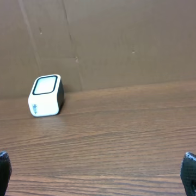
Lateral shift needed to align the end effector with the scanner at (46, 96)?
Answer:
14 cm to the left
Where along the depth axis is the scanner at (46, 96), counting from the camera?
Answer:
52 cm
